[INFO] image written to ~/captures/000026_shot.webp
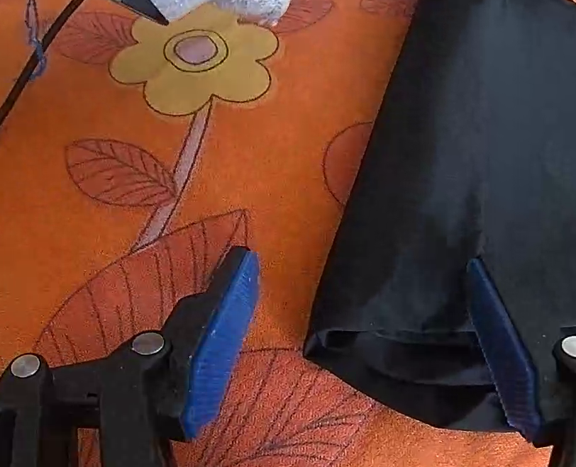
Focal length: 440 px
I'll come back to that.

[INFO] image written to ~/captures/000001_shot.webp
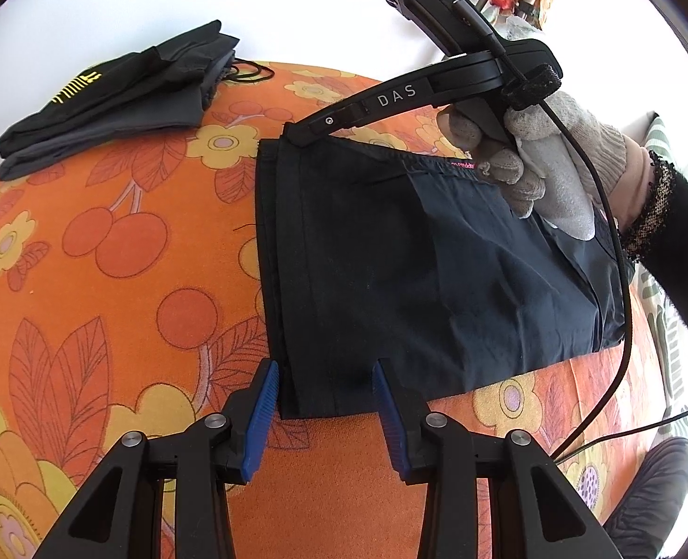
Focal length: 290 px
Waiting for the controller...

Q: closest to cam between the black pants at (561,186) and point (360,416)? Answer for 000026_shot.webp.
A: point (360,416)
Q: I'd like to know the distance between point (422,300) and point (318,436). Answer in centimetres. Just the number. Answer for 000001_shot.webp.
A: 9.1
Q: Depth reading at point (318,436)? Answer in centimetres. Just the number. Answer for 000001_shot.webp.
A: 10.9
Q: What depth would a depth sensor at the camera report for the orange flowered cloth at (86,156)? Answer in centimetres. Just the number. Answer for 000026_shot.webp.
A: 14.2
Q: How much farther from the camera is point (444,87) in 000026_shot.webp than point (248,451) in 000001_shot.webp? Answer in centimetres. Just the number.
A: 9.3
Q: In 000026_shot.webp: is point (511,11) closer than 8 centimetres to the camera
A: no
